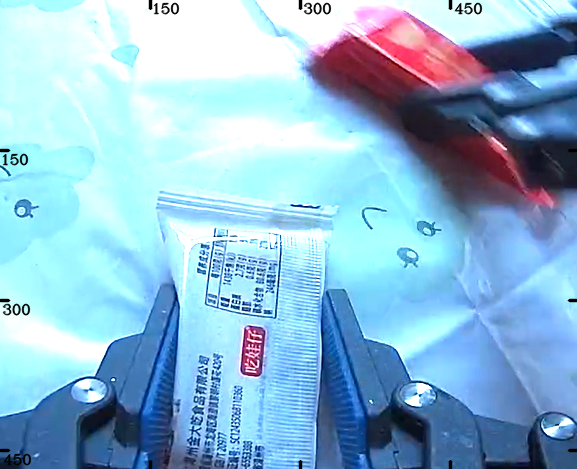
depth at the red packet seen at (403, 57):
17 cm
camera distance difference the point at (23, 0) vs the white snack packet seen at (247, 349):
6 cm
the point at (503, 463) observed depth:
7 cm
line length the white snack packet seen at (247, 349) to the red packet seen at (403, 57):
12 cm
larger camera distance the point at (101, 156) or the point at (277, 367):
the point at (101, 156)
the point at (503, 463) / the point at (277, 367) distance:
6 cm
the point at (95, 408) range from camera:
8 cm
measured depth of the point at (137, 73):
17 cm
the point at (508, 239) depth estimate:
16 cm
